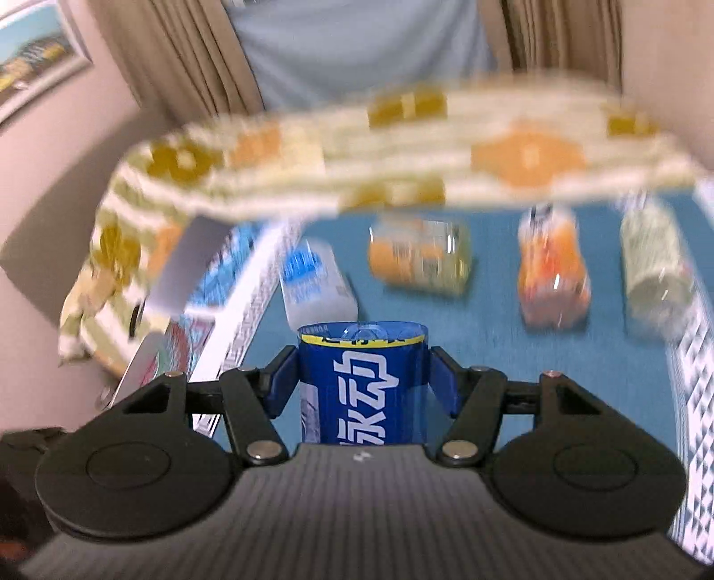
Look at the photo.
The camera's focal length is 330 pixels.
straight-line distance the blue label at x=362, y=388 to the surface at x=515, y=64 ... 153.0 cm
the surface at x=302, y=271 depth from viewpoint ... 28.6 cm
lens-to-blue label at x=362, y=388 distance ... 11.5 cm
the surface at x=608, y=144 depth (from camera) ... 62.8 cm
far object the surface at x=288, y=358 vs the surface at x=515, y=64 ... the surface at x=515, y=64
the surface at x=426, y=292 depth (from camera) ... 30.6 cm
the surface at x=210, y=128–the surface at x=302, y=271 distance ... 143.7 cm
